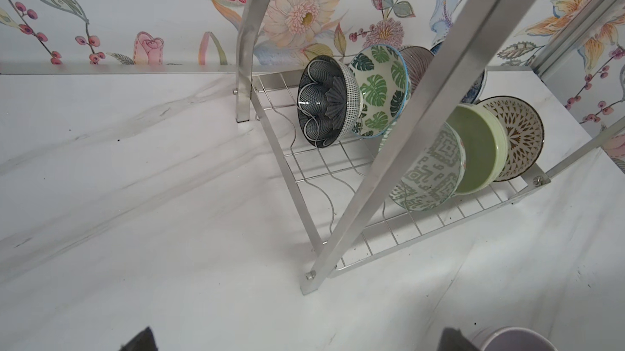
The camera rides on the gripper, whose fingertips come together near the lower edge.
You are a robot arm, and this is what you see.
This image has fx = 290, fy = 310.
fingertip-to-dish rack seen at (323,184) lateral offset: right by 4 cm
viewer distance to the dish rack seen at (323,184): 43 cm
